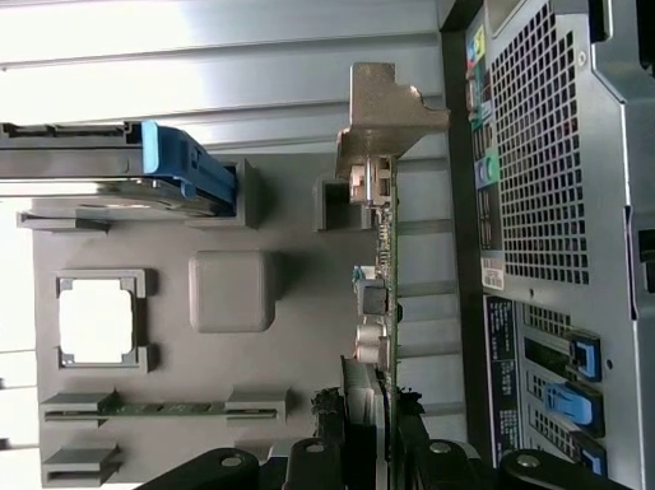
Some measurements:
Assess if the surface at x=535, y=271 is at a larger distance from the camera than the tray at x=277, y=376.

no

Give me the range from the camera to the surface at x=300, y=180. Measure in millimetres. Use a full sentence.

The surface at x=300, y=180 sits 317 millimetres from the camera.

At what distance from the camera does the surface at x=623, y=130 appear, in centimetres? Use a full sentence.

The surface at x=623, y=130 lies at roughly 15.2 centimetres from the camera.

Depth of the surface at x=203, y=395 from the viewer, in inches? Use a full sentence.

The range from the camera to the surface at x=203, y=395 is 12.4 inches.

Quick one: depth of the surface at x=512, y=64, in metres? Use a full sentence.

Looking through the camera, the surface at x=512, y=64 is about 0.239 metres away.

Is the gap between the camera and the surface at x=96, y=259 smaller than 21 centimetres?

no

